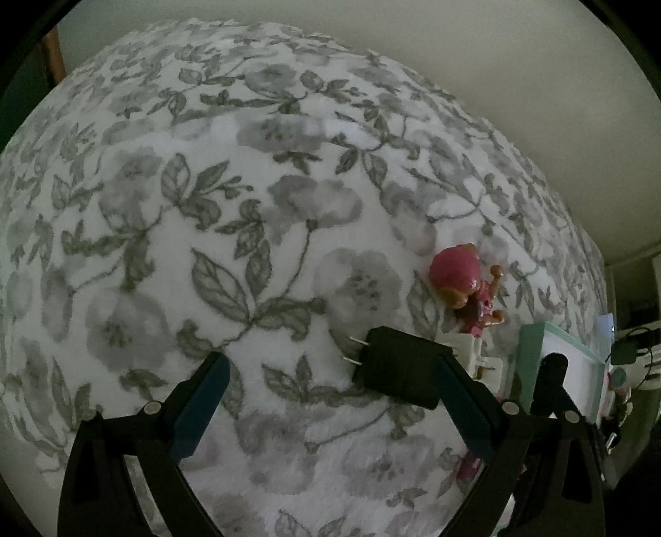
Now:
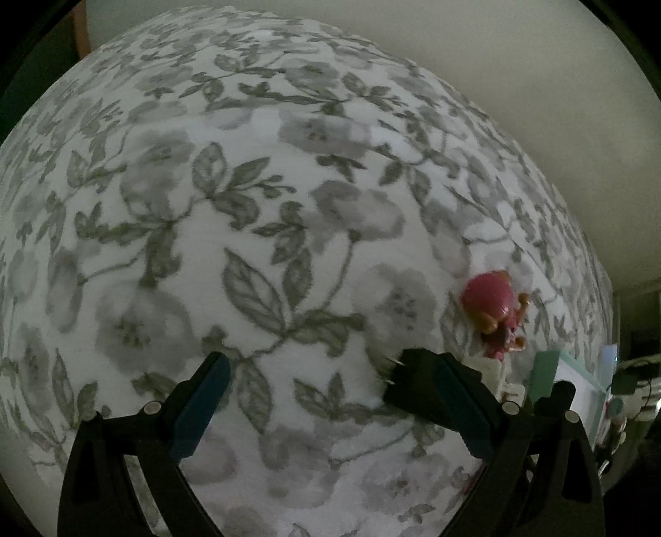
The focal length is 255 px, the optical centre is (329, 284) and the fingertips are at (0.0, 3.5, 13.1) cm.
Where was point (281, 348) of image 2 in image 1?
[248, 336]
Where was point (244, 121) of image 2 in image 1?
[205, 130]
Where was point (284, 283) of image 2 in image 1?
[246, 275]
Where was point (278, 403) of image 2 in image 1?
[249, 389]
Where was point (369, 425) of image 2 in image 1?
[341, 407]
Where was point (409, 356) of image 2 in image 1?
[373, 336]
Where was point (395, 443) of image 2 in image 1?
[371, 424]
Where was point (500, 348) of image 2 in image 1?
[474, 322]
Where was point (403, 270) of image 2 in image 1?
[362, 253]
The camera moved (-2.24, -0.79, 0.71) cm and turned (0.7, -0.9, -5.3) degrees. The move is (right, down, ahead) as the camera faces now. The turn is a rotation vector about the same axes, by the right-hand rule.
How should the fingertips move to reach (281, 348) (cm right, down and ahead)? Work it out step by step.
Match in image 1: (248, 336)
Lens distortion: too large to triangulate
Depth ≈ 13.8 cm
Right of the camera ≈ -2.7 cm
Down from the camera ≈ 3.6 cm
From the fingertips = (right, down, depth) - fingertips = (-2.7, 3.6, 13.8) - (0.0, 3.5, 13.1) = (-2.7, 0.1, 0.7) cm
Would closing now pinch that exact spot? maybe
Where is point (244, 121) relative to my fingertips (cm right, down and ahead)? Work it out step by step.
Match in image 1: (205, 130)
Lens distortion: too large to triangulate
Depth ≈ 15.8 cm
Right of the camera ≈ -6.5 cm
Down from the camera ≈ -12.4 cm
From the fingertips = (right, down, depth) - fingertips = (-6.5, -12.4, 15.8) - (0.0, 3.5, 13.1) = (-6.5, -15.9, 2.7) cm
Would closing now pinch that exact spot? no
